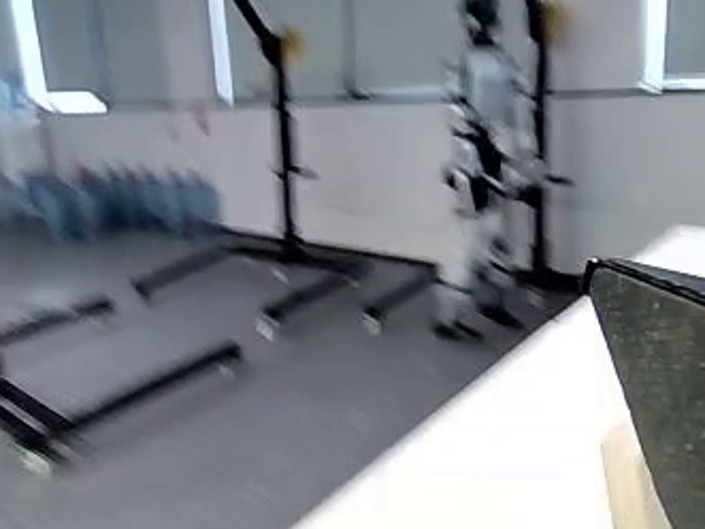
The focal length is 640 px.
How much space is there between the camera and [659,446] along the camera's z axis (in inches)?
3.48

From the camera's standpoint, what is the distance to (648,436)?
0.091 metres

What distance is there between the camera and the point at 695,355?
3.07 inches

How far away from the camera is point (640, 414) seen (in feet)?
0.303
